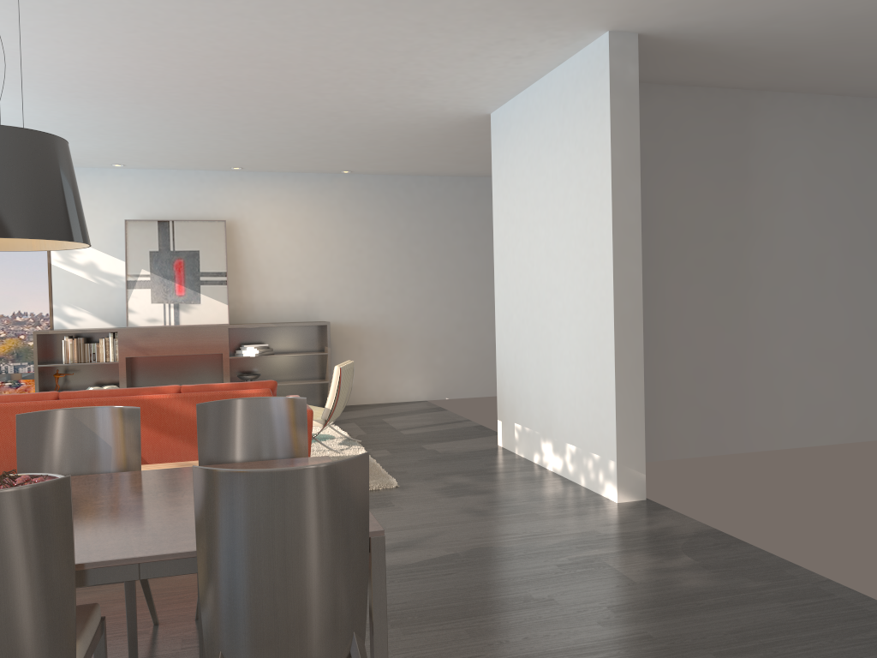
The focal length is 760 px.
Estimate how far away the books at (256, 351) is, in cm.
954.0
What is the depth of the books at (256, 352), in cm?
954.2
